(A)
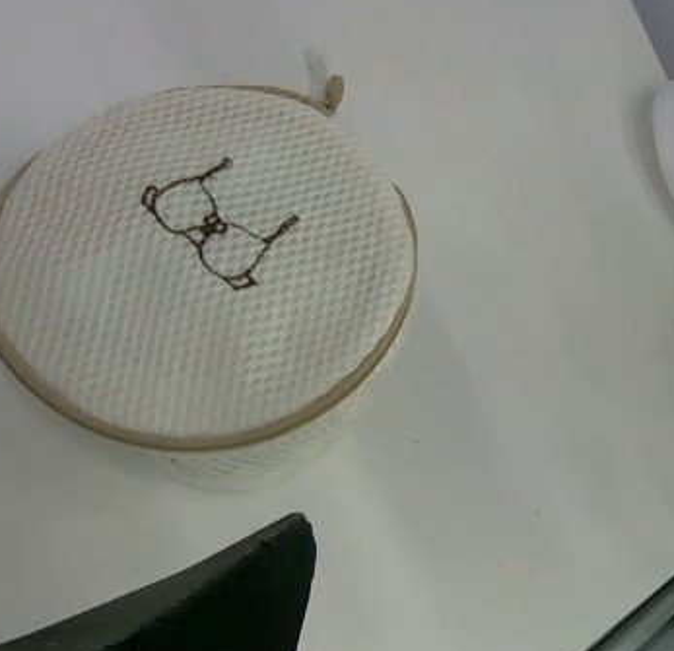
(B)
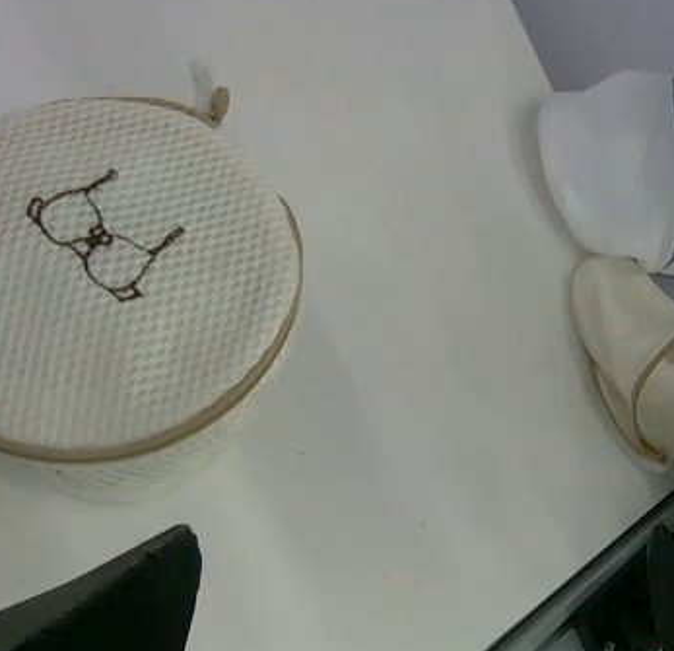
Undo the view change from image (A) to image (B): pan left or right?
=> left
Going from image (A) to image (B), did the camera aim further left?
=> no
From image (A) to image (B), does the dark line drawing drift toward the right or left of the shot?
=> left
